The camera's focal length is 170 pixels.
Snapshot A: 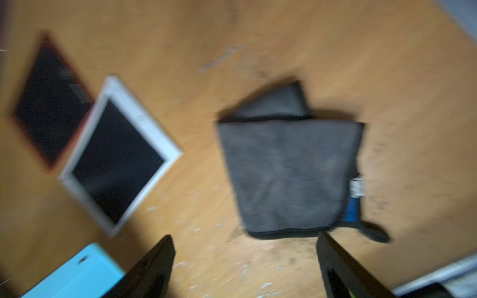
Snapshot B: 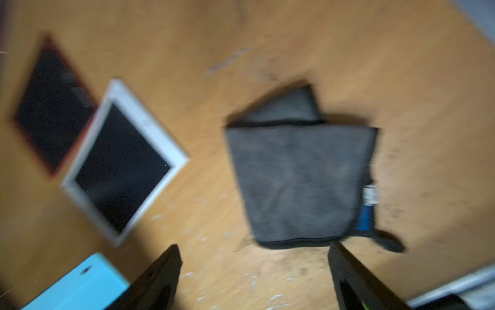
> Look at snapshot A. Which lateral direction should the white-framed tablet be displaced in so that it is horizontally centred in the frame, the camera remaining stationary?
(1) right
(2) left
1
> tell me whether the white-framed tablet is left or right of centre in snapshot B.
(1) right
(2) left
2
